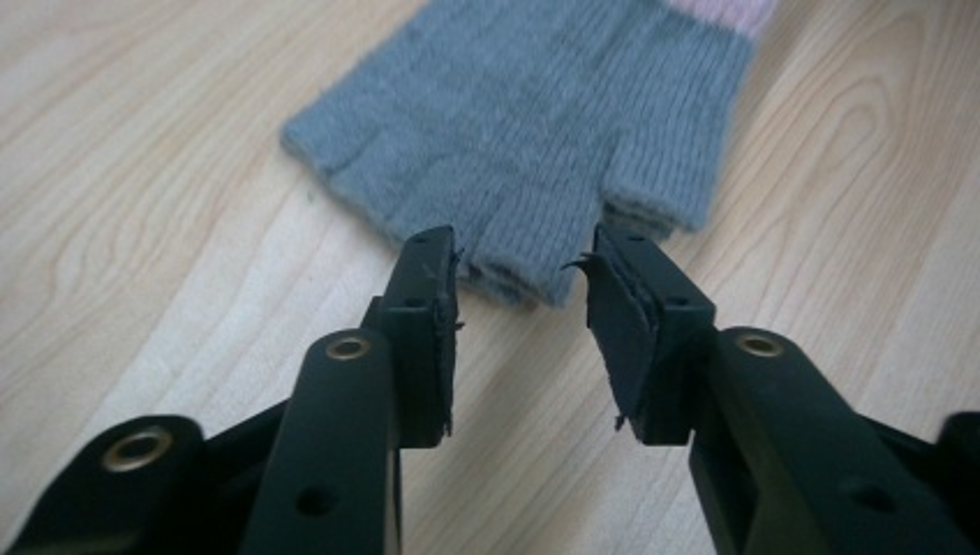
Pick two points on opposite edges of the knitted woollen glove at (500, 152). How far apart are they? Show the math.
True size: about 12.8 cm
Opposite edges: (294, 152), (719, 152)
Size in pixels = 719 - 294 = 425 px
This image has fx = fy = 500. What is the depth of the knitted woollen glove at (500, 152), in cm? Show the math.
Distance = focal length * true size / size in pixels = 500 * 12.8 / 425 = 15.1 cm
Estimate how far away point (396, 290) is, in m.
0.084
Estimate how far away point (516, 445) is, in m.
0.127
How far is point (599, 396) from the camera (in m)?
0.131
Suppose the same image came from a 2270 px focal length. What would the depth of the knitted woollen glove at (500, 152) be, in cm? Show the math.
Distance = focal length * true size / size in pixels = 2270 * 12.8 / 425 = 68.4 cm
